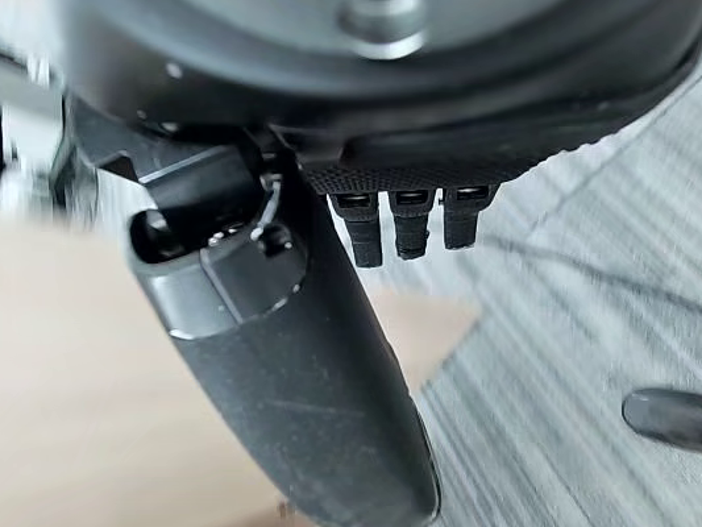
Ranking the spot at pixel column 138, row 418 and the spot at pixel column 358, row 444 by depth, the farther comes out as the spot at pixel column 138, row 418.
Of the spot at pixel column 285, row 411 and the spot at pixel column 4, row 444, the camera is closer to the spot at pixel column 285, row 411.
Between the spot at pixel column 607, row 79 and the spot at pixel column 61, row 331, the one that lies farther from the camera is the spot at pixel column 61, row 331.
